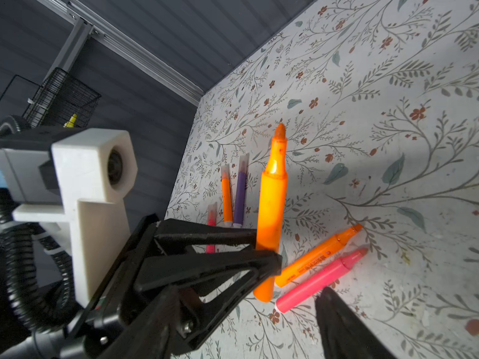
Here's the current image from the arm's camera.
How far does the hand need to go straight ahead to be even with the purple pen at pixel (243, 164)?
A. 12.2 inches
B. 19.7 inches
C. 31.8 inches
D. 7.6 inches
A
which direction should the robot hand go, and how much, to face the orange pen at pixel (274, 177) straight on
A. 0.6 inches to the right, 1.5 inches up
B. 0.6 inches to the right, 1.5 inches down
A
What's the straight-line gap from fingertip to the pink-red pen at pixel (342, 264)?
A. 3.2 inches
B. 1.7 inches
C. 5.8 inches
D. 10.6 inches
C
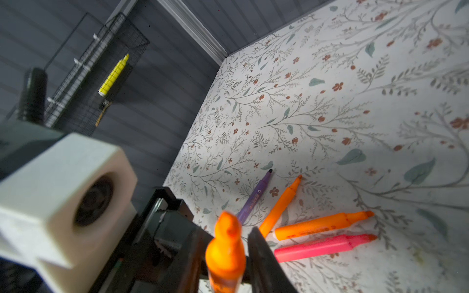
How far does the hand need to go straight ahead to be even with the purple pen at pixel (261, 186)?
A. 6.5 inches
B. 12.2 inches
A
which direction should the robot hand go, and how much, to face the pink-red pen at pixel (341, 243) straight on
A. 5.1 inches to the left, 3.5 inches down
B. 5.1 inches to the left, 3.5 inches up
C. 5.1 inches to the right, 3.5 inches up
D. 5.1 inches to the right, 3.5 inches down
D
